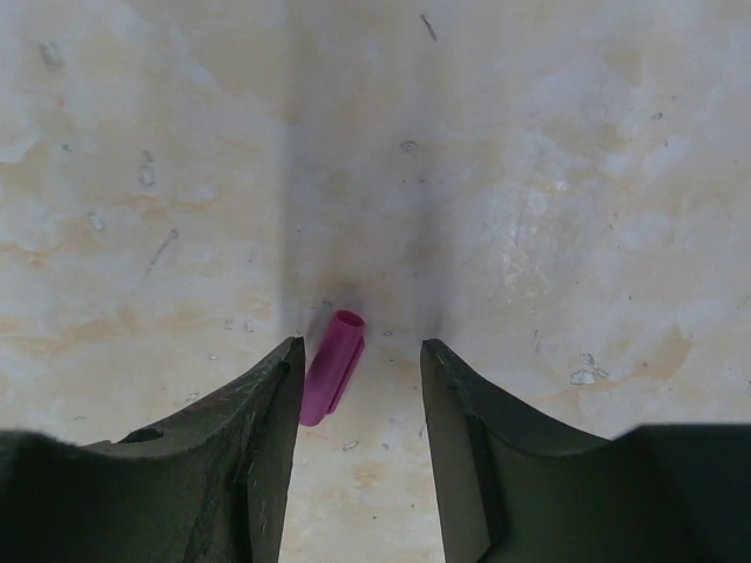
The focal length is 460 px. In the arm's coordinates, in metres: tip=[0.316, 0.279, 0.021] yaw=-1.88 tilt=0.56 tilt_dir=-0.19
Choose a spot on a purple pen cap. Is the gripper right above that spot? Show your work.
Purple pen cap: pixel (343, 343)
Going straight down, the gripper lands at: (364, 345)
Offset right in the image ≈ -0.006 m
Offset up in the image ≈ 0.002 m
Image right, in the arm's axes = (cos(yaw), sin(yaw)) = (cos(-1.88), sin(-1.88)) = (-0.304, -0.953)
Image up, in the arm's axes = (-sin(yaw), cos(yaw)) = (0.953, -0.304)
Move = offset right · image right + offset up · image up = -0.006 · (-0.304, -0.953) + 0.002 · (0.953, -0.304) = (0.004, 0.005) m
New position = tip + move = (0.316, 0.279) + (0.004, 0.005) = (0.320, 0.284) m
Length of the move = √(0.004² + 0.005²) = 0.006 m
Lined up (within 0.02 m)? 0.006 < 0.02, so yes
